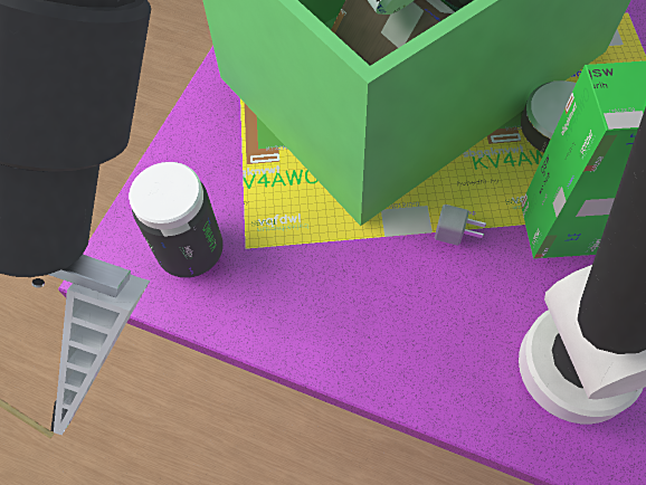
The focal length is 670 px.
Query: the depth at the plug near [455, 225] in inches?
Result: 25.8 in
Query: How far is the plug near [455, 225] from the jar near [177, 219] in inches?
Result: 10.5 in
Query: Which one's nearer, the spot at pixel [319, 454] or the jar near [177, 219]?
Result: the jar near [177, 219]
